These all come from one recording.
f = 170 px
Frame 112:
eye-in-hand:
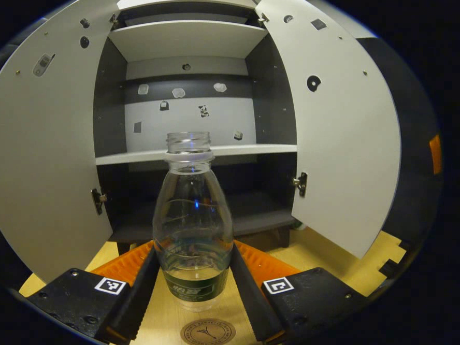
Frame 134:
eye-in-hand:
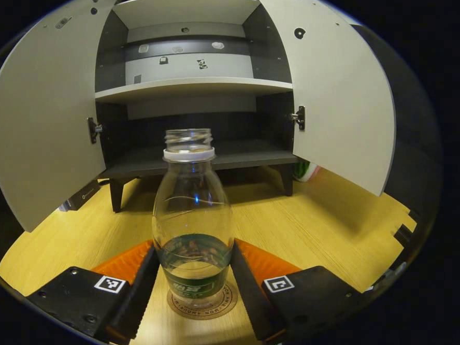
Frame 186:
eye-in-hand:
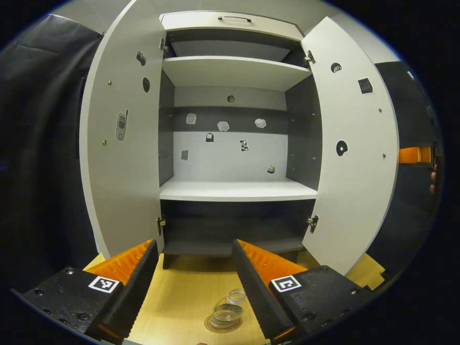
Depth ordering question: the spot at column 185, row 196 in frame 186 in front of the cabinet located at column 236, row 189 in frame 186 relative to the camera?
Yep
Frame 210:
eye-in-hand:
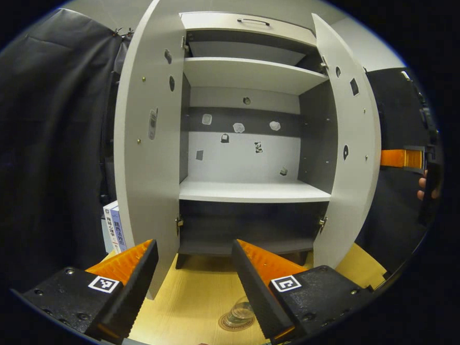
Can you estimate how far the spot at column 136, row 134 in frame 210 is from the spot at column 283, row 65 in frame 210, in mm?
Approximately 501 mm
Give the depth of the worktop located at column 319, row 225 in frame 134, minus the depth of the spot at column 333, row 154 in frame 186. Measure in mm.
-54 mm
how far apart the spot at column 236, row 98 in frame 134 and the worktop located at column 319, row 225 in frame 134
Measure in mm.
Approximately 504 mm
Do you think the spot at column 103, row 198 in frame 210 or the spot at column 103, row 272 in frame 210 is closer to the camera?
The spot at column 103, row 272 in frame 210
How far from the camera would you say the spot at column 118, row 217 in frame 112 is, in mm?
Approximately 339 mm
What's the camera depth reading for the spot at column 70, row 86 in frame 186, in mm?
Approximately 350 mm
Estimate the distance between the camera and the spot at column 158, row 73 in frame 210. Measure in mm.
Approximately 207 mm
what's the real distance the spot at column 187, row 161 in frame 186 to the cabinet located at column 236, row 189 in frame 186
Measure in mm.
Approximately 261 mm
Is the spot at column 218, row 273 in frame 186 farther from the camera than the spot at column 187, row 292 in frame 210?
Yep
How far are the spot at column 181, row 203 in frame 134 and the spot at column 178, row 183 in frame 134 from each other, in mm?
Approximately 14 mm
